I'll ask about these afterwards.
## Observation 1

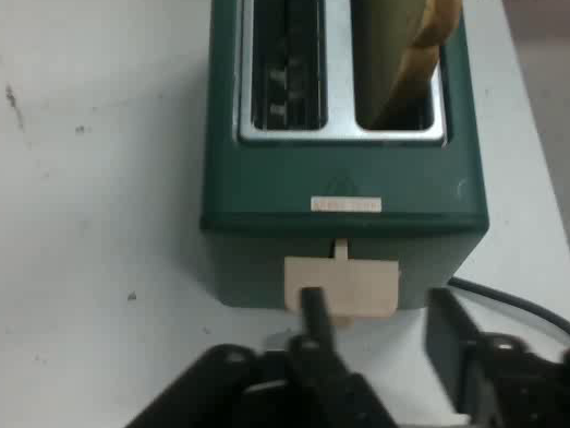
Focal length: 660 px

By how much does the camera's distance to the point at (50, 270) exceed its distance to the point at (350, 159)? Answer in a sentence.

How much farther the point at (50, 270) is than the point at (350, 159) from the camera: 14.6 cm.

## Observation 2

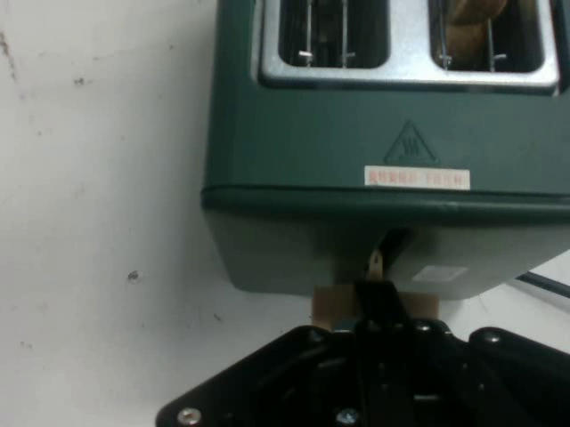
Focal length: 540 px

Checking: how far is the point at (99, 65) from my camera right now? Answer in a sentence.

The estimated depth of the point at (99, 65) from the camera is 34.5 cm.

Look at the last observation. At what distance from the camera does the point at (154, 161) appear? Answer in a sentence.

The point at (154, 161) sits 32.6 cm from the camera.

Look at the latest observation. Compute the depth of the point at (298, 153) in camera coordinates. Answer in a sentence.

The point at (298, 153) sits 15.9 cm from the camera.

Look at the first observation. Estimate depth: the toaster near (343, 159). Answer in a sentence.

Measured from the camera, the toaster near (343, 159) is 29.6 cm away.

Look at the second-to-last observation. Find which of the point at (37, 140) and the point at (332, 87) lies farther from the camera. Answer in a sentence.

In terms of distance to the camera, between the point at (37, 140) and the point at (332, 87) the larger belongs to the point at (37, 140).

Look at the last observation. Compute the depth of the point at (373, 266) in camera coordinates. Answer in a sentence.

The point at (373, 266) lies at roughly 20.0 cm from the camera.

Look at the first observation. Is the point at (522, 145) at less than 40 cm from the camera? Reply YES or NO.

NO

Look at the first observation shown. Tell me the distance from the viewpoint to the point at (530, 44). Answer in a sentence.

From where the picture was taken, the point at (530, 44) is about 139.5 cm away.

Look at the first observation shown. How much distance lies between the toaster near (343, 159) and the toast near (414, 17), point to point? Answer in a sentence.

Taking depth into account, the toaster near (343, 159) and the toast near (414, 17) are 6.7 cm apart.

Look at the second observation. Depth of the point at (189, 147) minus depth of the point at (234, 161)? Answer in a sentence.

Subtracting the depth of the point at (234, 161) from that of the point at (189, 147) gives 17.1 cm.

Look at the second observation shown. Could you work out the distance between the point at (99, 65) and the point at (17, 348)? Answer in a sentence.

In the real scene, the point at (99, 65) and the point at (17, 348) are separated by 17.7 cm, point to point.

